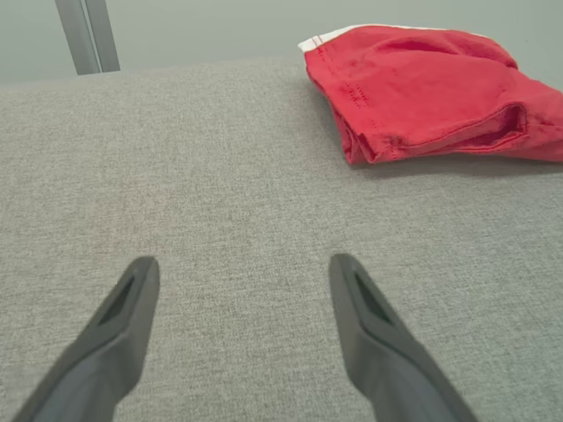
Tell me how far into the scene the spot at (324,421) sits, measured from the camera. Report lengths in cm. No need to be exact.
Its depth is about 15 centimetres.
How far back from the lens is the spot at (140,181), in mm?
The camera is 247 millimetres from the spot at (140,181).
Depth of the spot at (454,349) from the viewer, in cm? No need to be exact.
Maybe 18 centimetres.
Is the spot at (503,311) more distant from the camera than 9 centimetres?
Yes.
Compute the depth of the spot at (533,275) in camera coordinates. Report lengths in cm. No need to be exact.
I'd say 21 centimetres.
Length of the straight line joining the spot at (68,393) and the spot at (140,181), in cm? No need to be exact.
Looks like 19 centimetres.
